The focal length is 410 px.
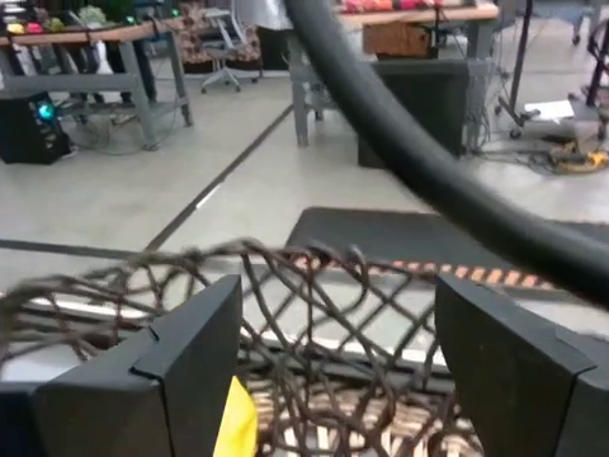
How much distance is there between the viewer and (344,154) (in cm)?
268.2

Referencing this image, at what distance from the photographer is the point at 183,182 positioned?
2.484m

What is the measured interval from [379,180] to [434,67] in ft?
2.181

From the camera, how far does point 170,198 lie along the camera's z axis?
231.4 cm

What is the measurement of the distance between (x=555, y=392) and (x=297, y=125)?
2892 millimetres

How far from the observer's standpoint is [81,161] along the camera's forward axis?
2.898m

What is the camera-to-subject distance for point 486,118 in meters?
2.819

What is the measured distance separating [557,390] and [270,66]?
15.344 ft

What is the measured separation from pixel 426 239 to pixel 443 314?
1797 mm

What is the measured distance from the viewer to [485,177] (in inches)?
91.91

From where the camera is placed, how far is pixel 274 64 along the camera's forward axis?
4.346 m

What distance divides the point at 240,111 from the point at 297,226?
2052mm

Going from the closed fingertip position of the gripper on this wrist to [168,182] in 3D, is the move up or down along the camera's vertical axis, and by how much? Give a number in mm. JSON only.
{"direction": "up", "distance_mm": 298}

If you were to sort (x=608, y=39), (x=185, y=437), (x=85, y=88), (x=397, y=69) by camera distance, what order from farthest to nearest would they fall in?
(x=85, y=88) → (x=608, y=39) → (x=397, y=69) → (x=185, y=437)

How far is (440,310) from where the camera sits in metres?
0.100

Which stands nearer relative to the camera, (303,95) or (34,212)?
(34,212)

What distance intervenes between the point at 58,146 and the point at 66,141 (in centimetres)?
11.6

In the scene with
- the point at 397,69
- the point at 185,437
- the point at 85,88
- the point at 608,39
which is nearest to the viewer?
the point at 185,437

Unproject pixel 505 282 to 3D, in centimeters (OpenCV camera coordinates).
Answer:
(76.4, 20.5, 155.5)

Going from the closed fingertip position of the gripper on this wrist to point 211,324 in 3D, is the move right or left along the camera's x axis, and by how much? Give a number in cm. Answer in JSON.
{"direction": "left", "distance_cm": 2.9}

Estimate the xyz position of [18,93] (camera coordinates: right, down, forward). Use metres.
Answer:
(-1.990, -0.940, 2.849)

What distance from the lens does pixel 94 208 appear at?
227.8cm

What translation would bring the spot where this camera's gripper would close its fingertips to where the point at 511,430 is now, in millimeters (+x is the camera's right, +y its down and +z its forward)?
(26, 19, -36)

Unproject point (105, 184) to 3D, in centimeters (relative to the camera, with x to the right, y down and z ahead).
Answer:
(-122.7, -27.1, 255.0)

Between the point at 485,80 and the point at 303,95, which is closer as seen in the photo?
the point at 485,80

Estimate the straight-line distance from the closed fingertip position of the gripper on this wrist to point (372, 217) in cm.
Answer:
192.4

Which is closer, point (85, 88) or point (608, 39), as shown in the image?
point (608, 39)
